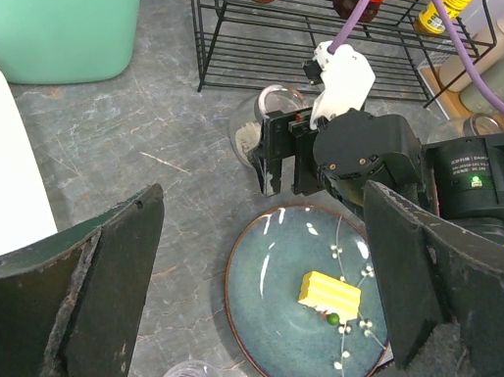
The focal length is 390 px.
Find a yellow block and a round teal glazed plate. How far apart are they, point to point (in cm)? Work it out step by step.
Yellow block: pixel (327, 294), depth ~ 43.8 cm
Round teal glazed plate: pixel (284, 337), depth ~ 42.4 cm
Difference across the image ~ 6.6 cm
Depth difference = 43.8 - 42.4 = 1.4 cm
Distance = sqrt(difference across the image**2 + depth difference**2) = sqrt(6.6**2 + 1.4**2) = 6.7 cm
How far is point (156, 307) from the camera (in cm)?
40.7
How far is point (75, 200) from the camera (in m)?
0.434
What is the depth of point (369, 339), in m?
0.448
